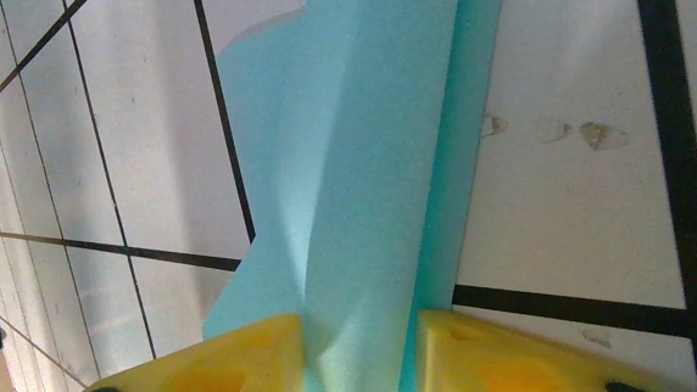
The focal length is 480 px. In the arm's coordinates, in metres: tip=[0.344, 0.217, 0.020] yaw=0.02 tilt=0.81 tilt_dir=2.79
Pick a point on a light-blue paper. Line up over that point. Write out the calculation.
Light-blue paper: at (356, 99)
Spot straight below the gripper: (357, 337)
Gap right in the image ≈ 0.005 m
Gap up in the image ≈ 0.046 m
Image right, in the arm's axes = (cos(yaw), sin(yaw)) = (cos(0.02), sin(0.02)) = (1.000, 0.020)
Image up, in the arm's axes = (-sin(yaw), cos(yaw)) = (-0.020, 1.000)
Move = gap right · image right + gap up · image up = 0.005 · (1.000, 0.020) + 0.046 · (-0.020, 1.000) = (0.004, 0.046) m
Goal = tip + move = (0.344, 0.217) + (0.004, 0.046) = (0.348, 0.263) m
Length of the move = √(0.004² + 0.046²) = 0.046 m
Lined up before the move (within 0.02 m)? 0.046 ≥ 0.02, so no
